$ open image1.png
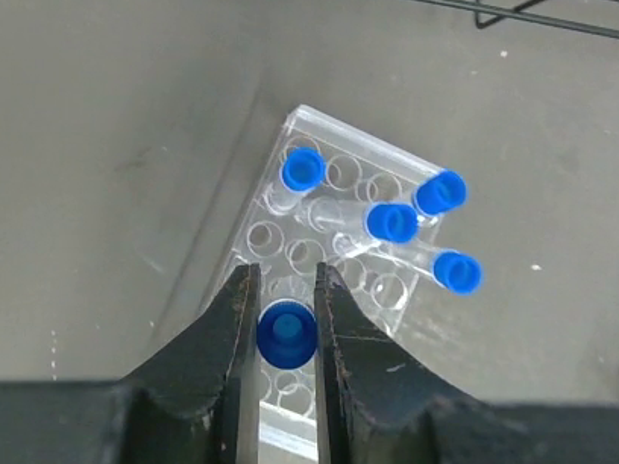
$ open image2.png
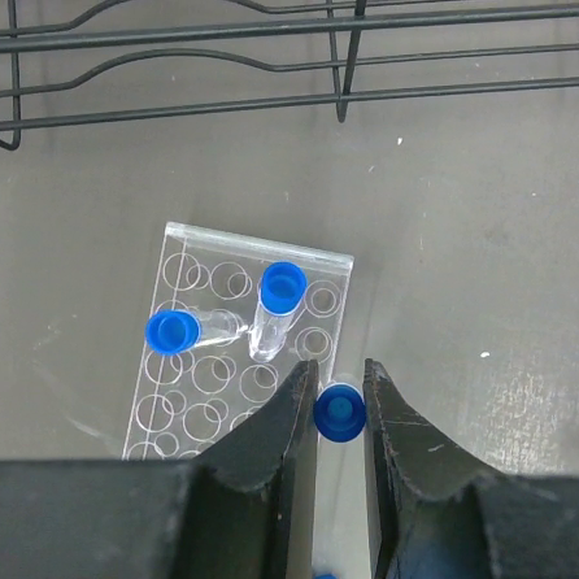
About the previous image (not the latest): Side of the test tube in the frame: right.
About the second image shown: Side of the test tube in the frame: left.
